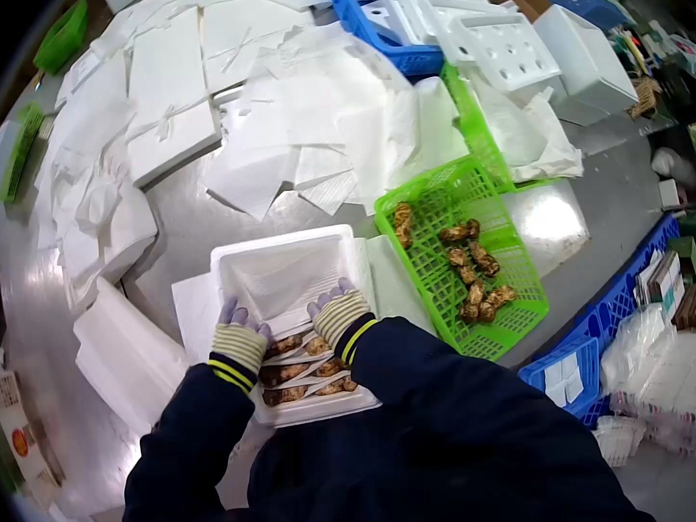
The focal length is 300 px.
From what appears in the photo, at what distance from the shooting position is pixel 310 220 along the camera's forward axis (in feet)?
1.79

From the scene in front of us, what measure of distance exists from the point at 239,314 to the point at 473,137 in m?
0.55

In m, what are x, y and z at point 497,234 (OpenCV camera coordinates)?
(0.289, -0.056, 0.522)

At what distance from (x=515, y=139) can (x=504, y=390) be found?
424 mm

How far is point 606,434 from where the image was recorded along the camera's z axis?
3.375 ft

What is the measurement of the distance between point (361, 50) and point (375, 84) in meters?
0.11

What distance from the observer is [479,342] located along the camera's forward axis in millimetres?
521

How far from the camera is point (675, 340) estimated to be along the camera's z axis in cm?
89.2

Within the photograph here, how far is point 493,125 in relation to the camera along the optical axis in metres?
0.47

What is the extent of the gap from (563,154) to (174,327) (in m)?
0.87

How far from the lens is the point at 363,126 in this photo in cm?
52.7

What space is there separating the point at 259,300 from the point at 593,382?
1.81 meters

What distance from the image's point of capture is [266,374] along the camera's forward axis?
1.513ft

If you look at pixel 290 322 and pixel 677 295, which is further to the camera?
pixel 677 295

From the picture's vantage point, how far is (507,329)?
0.50m

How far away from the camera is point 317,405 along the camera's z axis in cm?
45.0

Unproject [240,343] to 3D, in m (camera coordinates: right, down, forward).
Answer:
(-0.157, 0.111, 0.389)

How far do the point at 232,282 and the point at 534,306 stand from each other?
1.857 ft

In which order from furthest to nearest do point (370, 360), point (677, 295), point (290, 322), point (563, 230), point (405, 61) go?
point (677, 295) > point (563, 230) > point (405, 61) > point (290, 322) > point (370, 360)

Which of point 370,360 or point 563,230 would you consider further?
point 563,230

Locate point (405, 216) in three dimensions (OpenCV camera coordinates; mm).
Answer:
(102, -81, 520)

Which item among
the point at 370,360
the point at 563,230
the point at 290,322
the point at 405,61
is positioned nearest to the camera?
the point at 370,360
